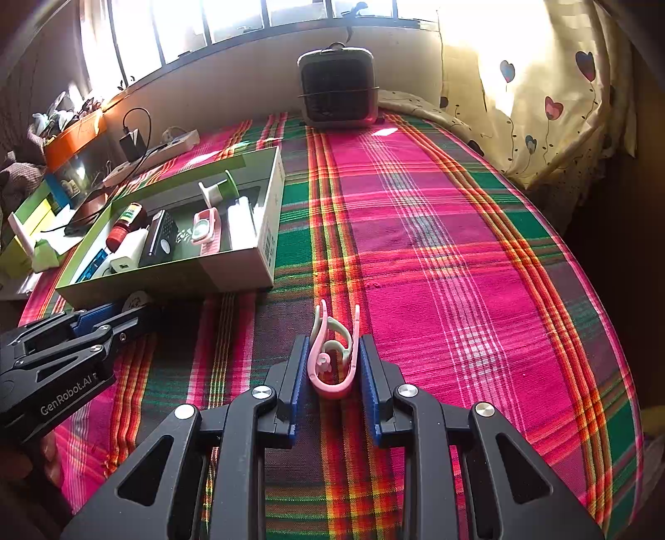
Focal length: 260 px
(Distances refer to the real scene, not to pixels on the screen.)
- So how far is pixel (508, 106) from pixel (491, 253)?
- 38.8 centimetres
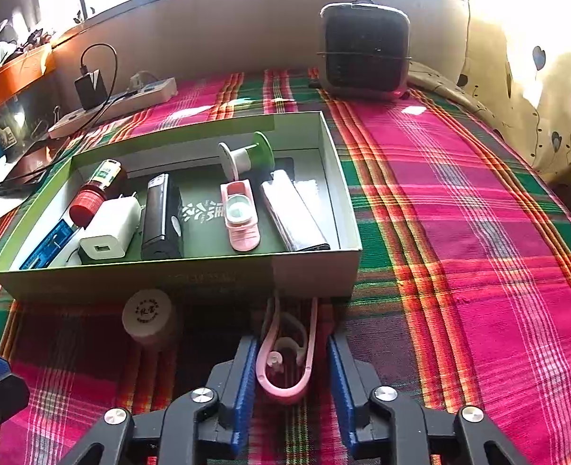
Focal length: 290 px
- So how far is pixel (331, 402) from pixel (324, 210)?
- 11.7 centimetres
